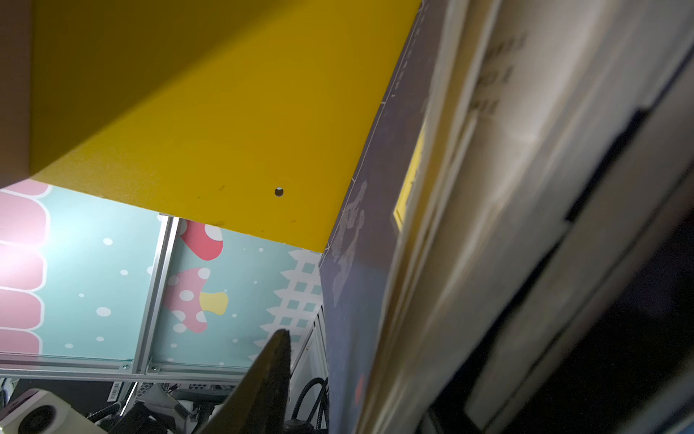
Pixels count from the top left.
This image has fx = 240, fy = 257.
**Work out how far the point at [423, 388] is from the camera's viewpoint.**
approx. 60 millimeters

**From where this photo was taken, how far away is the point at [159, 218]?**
approx. 517 millimeters

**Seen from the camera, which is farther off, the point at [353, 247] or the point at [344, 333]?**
the point at [353, 247]

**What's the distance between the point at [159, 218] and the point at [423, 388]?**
approx. 613 millimeters

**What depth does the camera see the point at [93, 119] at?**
approx. 128 millimeters

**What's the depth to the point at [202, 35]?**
approx. 126 millimeters

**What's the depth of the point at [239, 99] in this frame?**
approx. 140 millimeters

